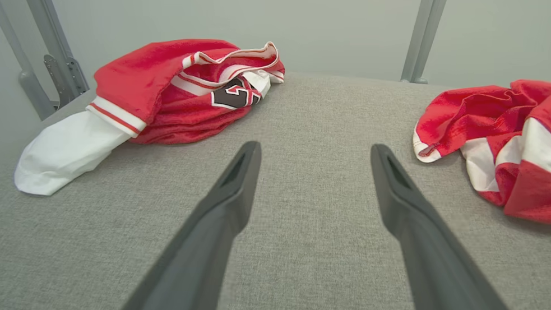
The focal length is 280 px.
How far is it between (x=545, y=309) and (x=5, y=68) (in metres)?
0.980

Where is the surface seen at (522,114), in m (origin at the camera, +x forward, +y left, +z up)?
(0.216, -0.221, 0.036)

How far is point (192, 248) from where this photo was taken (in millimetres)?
68

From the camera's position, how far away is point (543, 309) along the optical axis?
16.0cm

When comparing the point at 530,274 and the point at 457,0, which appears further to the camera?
the point at 457,0

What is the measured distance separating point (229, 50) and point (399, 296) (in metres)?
0.322

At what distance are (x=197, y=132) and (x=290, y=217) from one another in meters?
0.133

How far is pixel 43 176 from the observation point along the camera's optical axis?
248 mm

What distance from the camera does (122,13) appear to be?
0.702 metres

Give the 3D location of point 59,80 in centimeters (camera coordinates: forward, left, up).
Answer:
(81.8, 61.2, 21.3)

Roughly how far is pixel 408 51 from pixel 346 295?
0.675 metres

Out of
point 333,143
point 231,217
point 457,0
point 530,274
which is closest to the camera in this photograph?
point 231,217

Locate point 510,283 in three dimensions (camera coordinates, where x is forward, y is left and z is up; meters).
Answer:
(0.172, -0.162, -0.090)

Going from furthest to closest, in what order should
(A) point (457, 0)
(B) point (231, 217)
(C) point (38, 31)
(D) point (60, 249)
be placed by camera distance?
(C) point (38, 31) > (A) point (457, 0) > (D) point (60, 249) > (B) point (231, 217)

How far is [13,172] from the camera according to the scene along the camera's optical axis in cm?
27.5

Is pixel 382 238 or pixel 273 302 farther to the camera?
pixel 382 238

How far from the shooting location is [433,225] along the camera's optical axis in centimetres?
6.4

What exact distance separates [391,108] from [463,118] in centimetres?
10.3

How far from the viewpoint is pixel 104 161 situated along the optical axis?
273 millimetres

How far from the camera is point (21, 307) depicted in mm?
182

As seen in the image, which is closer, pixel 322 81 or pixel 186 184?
pixel 186 184

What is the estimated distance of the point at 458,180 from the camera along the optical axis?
0.238 meters

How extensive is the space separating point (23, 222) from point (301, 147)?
234mm
